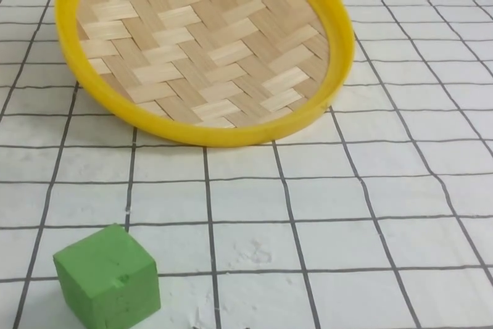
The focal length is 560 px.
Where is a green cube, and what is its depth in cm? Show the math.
Pixel: (107, 272)
Endpoints: (84, 238), (136, 323)
Span in the image = √((136 − 84)² + (323 − 238)²) = 100 px
True span ≈ 4.7 cm
Distance from the camera = focal length × true span ÷ span in the image = 560 × 4.7 ÷ 100 = 26.3 cm
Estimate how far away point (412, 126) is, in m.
0.400
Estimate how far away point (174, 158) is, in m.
0.371
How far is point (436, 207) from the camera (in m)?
0.335
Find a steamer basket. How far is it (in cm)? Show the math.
Pixel: (216, 71)
Endpoints: (73, 73), (347, 73)
Span in the image = 347 − 73 = 274 px
True span ≈ 19.8 cm
Distance from the camera = focal length × true span ÷ span in the image = 560 × 19.8 ÷ 274 = 40.5 cm
